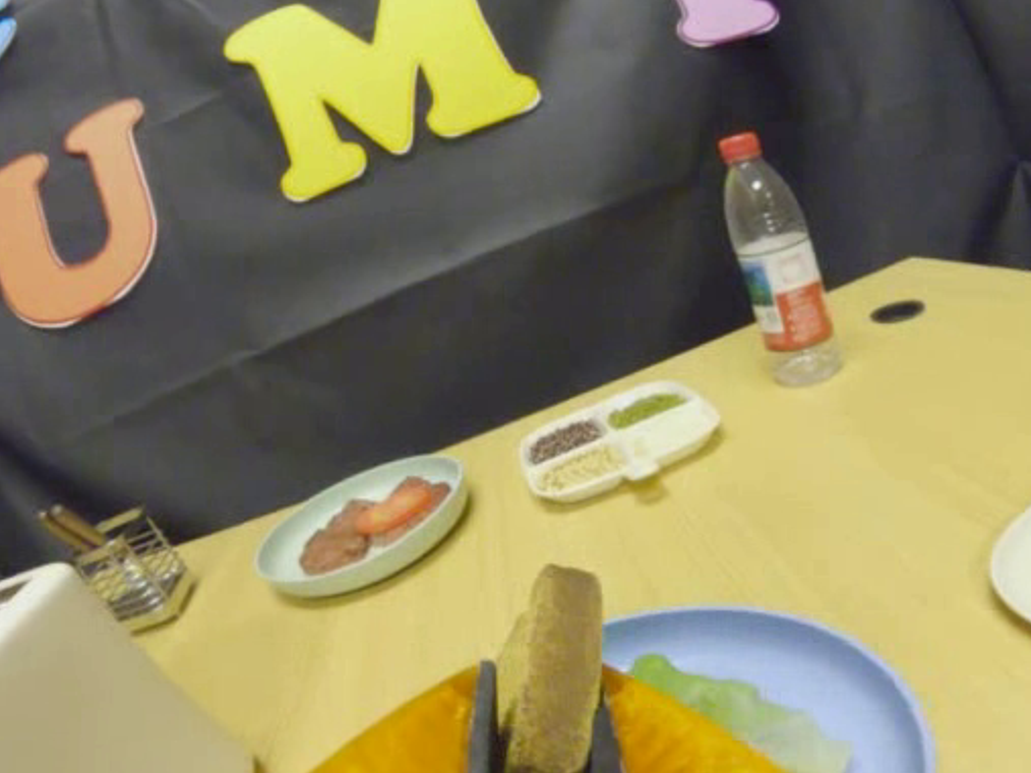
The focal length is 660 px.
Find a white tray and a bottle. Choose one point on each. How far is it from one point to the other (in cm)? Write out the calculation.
White tray: pixel (649, 444), depth ≈ 51.8 cm
Bottle: pixel (767, 226), depth ≈ 49.8 cm
Gap across the image ≈ 22.3 cm
Depth gap = 51.8 - 49.8 = 2.0 cm
Straight-line distance = √(gap across the image² + depth gap²) = √(22.3² + 2.0²) = 22.4 cm
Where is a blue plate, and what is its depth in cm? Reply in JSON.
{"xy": [812, 668], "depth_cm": 21.6}
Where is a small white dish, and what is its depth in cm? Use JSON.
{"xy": [279, 556], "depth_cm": 53.2}
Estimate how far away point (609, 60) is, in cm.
77.0
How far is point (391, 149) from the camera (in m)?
0.770
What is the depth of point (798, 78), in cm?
80.8
